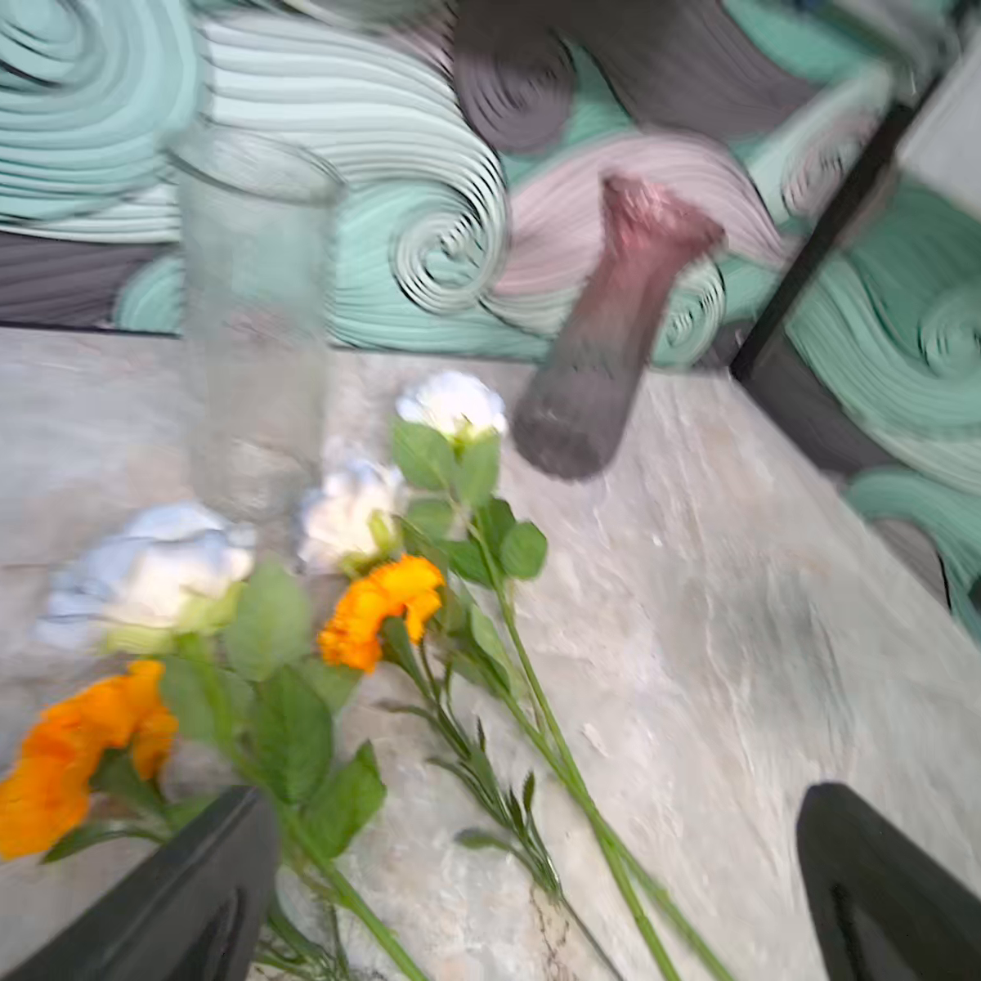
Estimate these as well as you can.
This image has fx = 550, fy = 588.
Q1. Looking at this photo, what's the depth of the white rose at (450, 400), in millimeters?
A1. It's roughly 430 millimeters from the lens.

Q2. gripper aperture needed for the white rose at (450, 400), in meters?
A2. About 0.053 meters.

